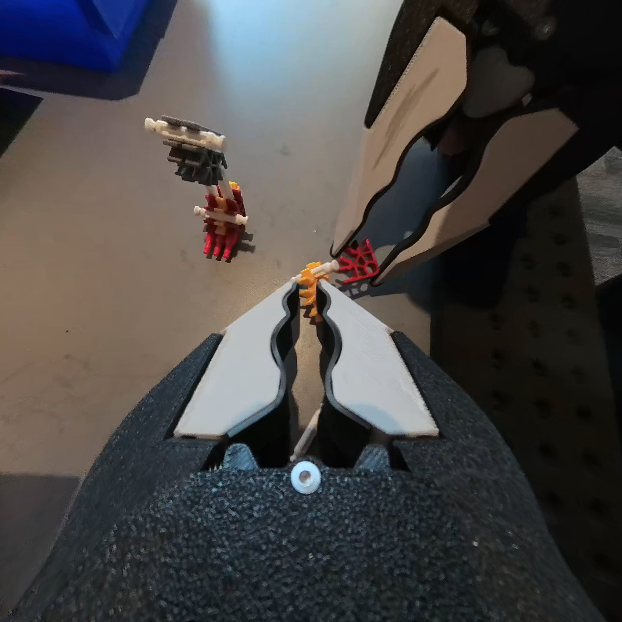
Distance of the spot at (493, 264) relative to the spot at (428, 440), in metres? 0.140 metres
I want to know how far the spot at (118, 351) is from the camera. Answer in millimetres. 149 millimetres
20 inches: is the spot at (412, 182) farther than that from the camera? No
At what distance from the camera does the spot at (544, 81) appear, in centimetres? 10.1 centimetres
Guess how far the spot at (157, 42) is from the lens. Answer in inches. 8.5 inches
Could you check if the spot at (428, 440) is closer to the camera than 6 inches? Yes
